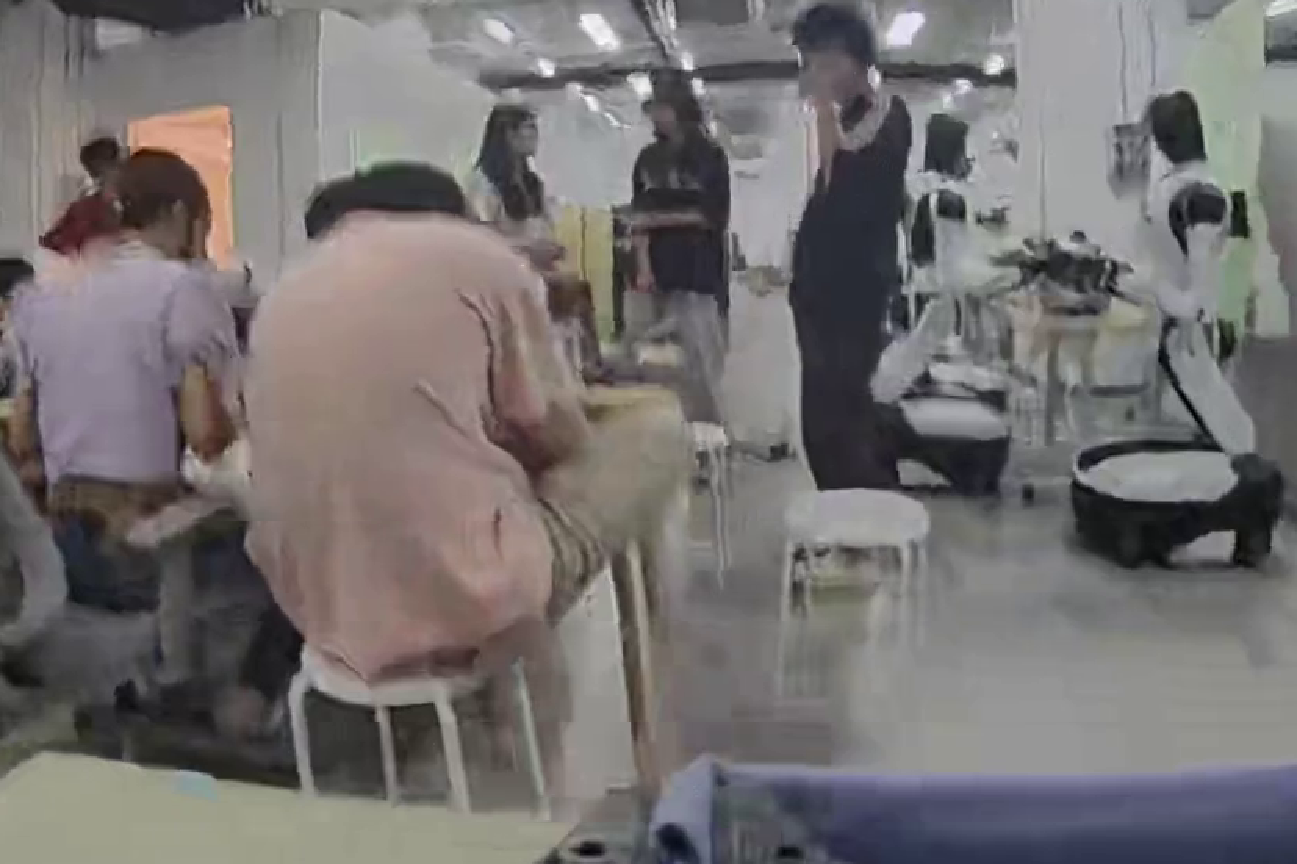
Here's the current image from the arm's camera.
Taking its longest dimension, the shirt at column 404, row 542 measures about fifty-nine centimetres.
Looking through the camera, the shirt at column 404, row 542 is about one hundred four centimetres away.
